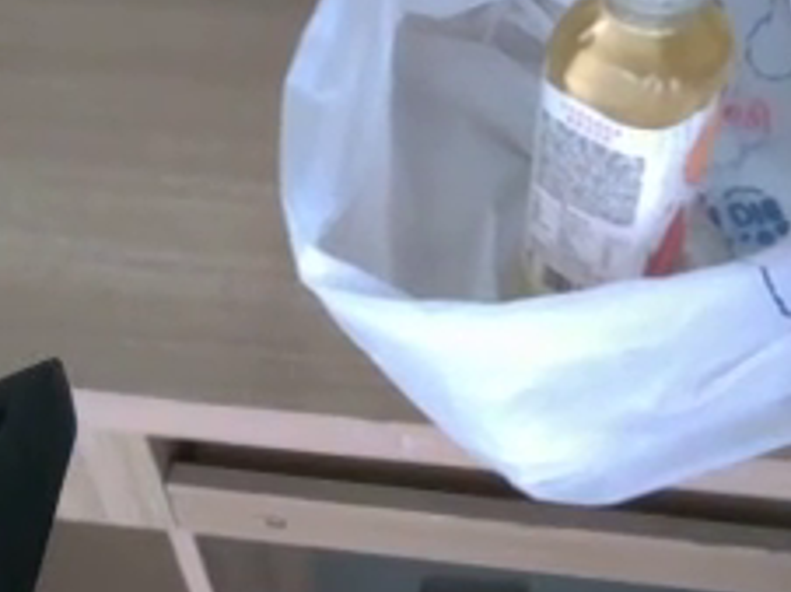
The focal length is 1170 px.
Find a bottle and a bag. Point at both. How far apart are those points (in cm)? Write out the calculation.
Bottle: at (645, 36), depth ≈ 39.7 cm
Bag: at (621, 387), depth ≈ 41.1 cm
Offset in the image plane ≈ 12.0 cm
Depth offset = 41.1 - 39.7 = 1.4 cm
Straight-line distance = sqrt(offset in the image plane^2 + depth offset^2) = sqrt(12.0^2 + 1.4^2) = 12.1 cm
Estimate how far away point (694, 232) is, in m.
0.540
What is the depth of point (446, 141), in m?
0.569
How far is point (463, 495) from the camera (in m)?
0.589
